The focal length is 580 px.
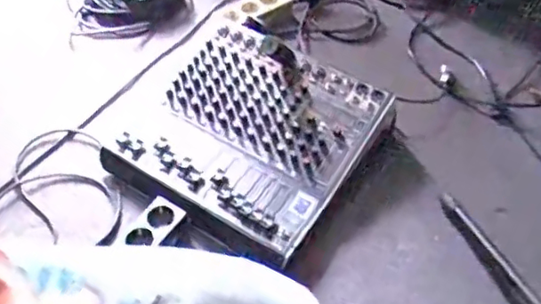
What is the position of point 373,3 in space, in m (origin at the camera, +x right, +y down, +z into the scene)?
(0.200, -0.291, 1.139)

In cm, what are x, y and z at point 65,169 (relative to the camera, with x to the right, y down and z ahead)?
(-31.5, 2.7, 88.4)

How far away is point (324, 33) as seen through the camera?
43.91 inches

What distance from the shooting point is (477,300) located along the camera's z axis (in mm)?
778

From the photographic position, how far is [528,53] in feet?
3.342

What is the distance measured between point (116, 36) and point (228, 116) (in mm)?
312

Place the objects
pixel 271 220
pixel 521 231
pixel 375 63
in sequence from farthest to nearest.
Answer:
pixel 375 63
pixel 521 231
pixel 271 220

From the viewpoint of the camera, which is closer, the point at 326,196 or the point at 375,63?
the point at 326,196

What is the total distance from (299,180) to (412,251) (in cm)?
18.3

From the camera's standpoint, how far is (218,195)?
0.817m

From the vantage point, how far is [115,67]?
1.032 m

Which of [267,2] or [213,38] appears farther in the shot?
[267,2]

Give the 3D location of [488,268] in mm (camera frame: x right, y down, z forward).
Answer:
(289, 155, 789)

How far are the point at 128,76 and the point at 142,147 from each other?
20.4 cm

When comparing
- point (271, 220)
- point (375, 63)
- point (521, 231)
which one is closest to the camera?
point (271, 220)

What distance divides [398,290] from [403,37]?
0.496 metres

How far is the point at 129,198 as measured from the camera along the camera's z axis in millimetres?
840

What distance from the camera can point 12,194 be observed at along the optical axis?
85.8 cm

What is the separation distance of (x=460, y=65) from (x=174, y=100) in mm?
502

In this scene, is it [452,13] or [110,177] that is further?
[452,13]

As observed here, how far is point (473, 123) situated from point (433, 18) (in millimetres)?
240

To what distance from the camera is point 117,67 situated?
1033 mm

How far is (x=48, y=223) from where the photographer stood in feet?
2.776
